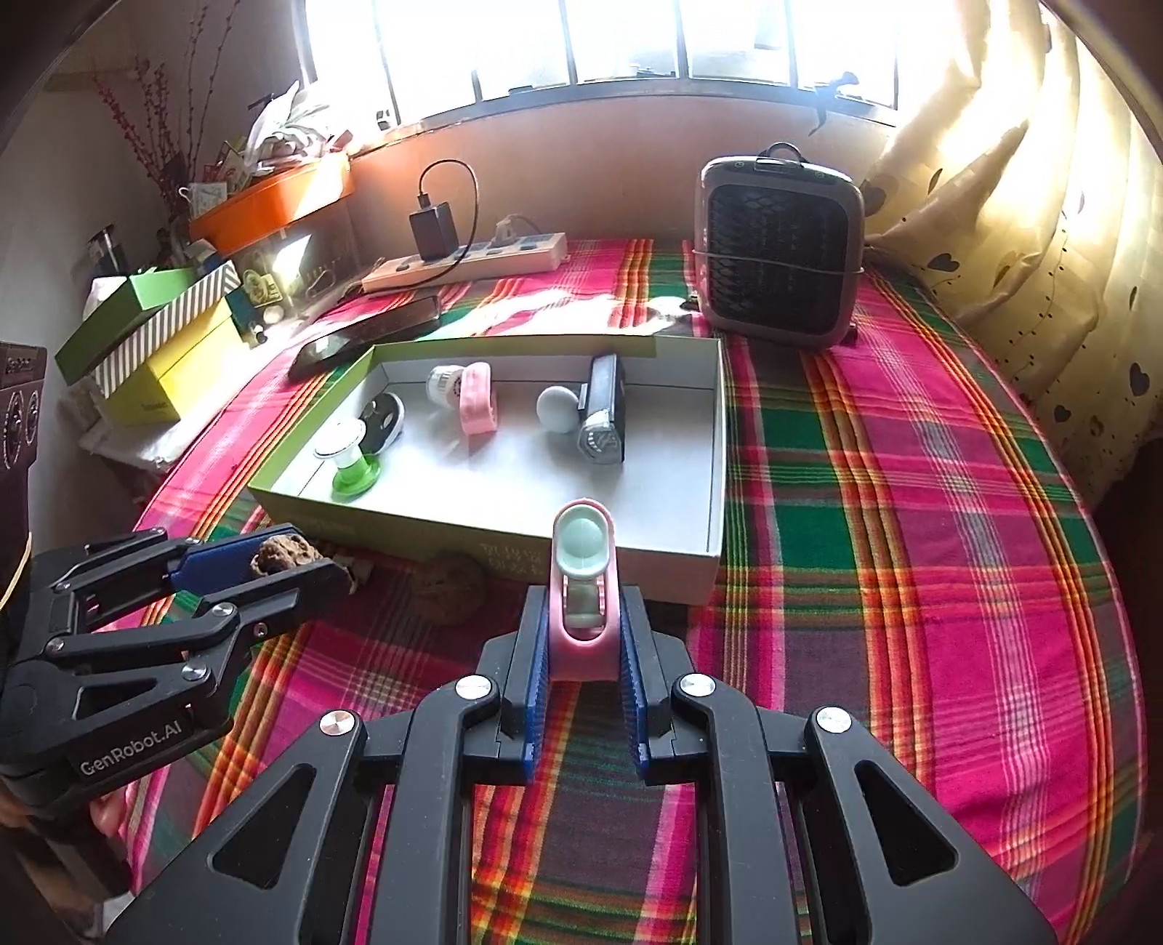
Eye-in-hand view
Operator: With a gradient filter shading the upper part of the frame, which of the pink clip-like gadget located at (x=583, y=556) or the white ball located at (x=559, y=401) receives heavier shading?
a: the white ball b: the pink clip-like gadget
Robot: a
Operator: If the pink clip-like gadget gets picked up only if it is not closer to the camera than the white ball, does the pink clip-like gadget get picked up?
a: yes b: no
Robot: b
